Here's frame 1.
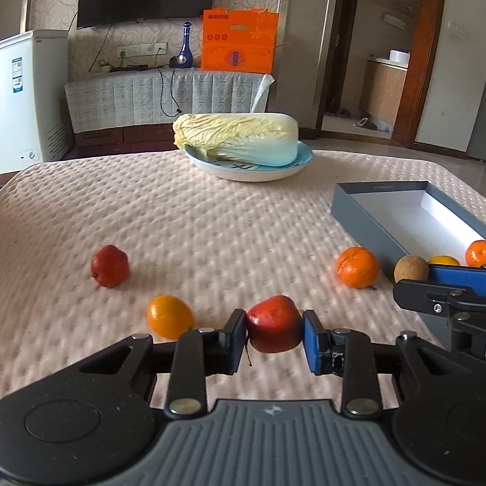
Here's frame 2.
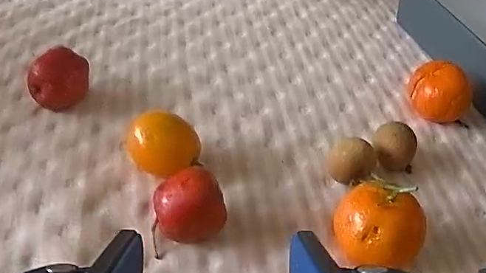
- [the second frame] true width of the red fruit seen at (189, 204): 0.030 meters.
